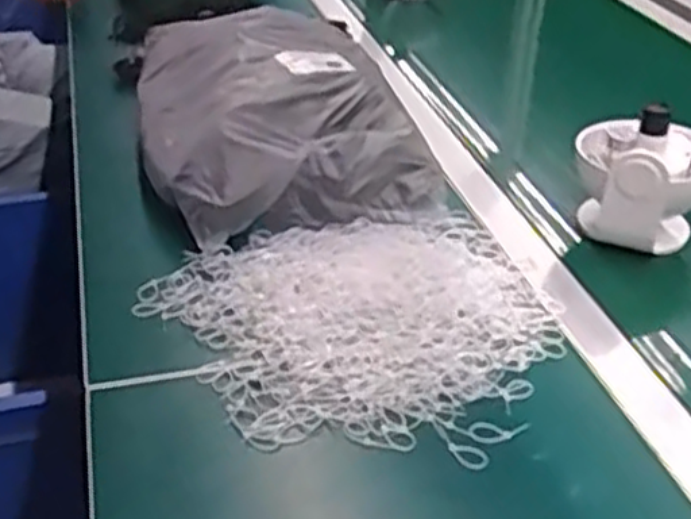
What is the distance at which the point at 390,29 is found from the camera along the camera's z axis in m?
1.393

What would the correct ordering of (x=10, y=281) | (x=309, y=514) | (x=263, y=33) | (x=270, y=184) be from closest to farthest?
(x=309, y=514) < (x=270, y=184) < (x=263, y=33) < (x=10, y=281)

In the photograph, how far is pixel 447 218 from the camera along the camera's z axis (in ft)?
2.623

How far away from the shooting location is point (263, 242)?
2.560 feet

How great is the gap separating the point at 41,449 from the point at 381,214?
0.418 metres

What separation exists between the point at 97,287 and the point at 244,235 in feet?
0.436

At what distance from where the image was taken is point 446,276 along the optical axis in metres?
0.715

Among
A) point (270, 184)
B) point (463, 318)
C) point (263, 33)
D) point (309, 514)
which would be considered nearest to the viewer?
point (309, 514)

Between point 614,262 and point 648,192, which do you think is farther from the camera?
point 614,262

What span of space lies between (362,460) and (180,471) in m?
0.113

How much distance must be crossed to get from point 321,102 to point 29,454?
1.484ft

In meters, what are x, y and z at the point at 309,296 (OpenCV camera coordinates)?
(-0.027, 0.028, 0.689)

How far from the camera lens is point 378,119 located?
2.795ft

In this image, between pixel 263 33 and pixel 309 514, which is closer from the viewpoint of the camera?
pixel 309 514

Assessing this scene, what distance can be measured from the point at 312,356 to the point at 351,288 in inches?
2.91

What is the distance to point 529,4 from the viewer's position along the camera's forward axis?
176.5 centimetres

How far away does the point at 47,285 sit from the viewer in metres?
1.265

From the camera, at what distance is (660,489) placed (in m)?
0.558

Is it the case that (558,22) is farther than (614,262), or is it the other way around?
(558,22)

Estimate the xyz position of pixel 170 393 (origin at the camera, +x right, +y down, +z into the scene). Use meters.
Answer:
(-0.118, 0.091, 0.618)

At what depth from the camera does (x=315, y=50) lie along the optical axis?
91.9 centimetres

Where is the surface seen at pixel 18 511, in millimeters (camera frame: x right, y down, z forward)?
(-340, 262, 941)

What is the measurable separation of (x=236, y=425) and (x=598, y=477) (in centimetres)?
22.6
